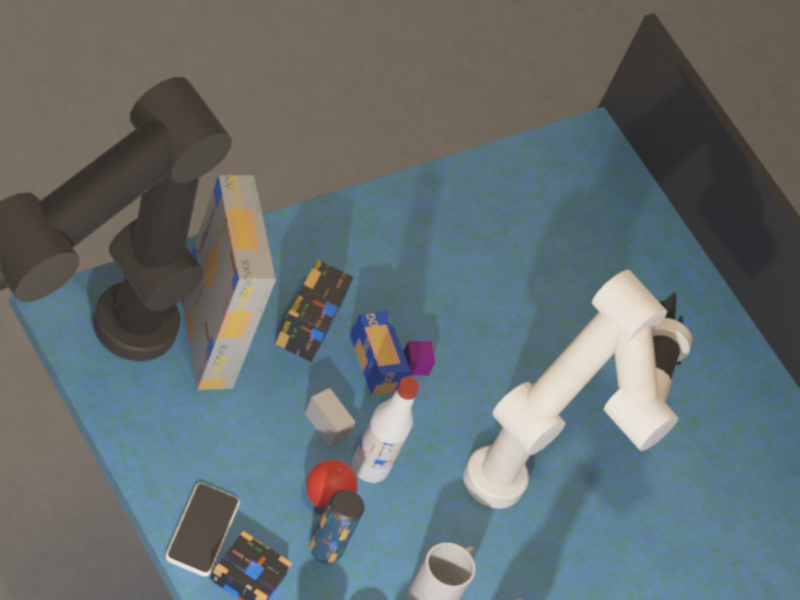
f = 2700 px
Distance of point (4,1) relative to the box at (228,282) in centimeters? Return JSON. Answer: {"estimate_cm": 154}
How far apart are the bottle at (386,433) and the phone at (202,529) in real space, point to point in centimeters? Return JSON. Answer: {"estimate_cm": 31}
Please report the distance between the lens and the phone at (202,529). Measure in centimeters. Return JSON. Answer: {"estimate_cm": 400}
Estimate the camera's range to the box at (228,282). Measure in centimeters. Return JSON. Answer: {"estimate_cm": 397}
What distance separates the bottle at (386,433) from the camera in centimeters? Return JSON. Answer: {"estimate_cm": 403}
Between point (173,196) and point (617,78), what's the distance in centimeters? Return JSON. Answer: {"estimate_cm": 110}
